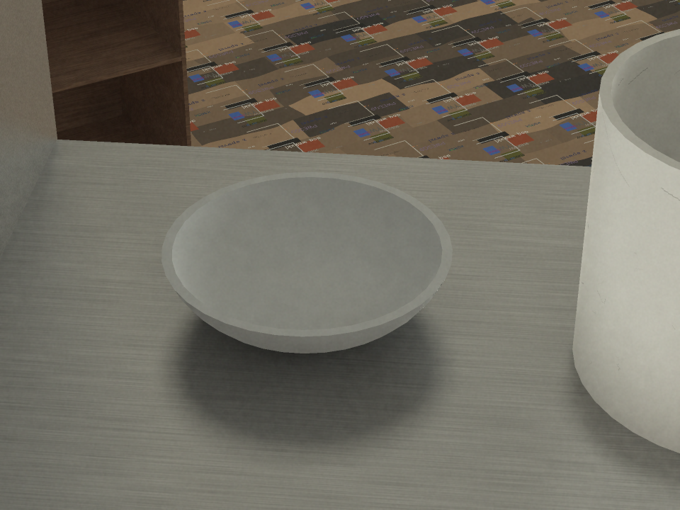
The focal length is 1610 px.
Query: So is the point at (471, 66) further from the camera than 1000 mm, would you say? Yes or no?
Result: Yes
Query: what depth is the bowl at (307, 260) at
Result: Roughly 494 mm
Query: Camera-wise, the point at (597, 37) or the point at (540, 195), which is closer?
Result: The point at (540, 195)
